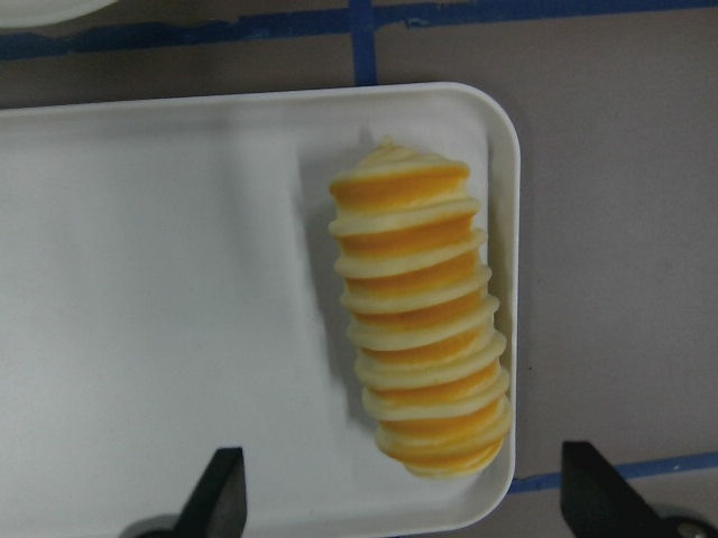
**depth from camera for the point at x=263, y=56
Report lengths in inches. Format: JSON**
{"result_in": 8.7}

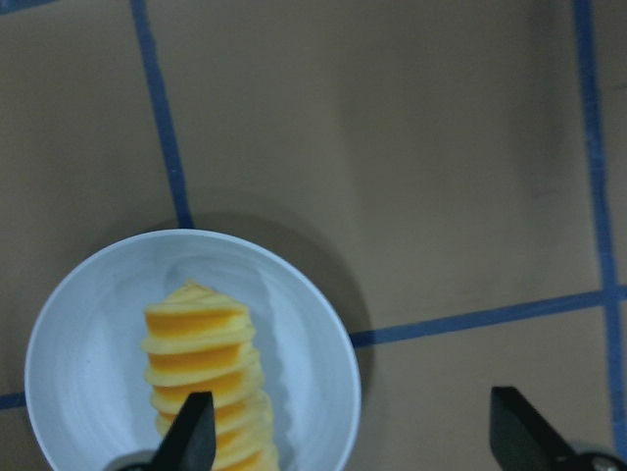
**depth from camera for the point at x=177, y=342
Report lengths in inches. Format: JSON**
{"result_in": 9.6}

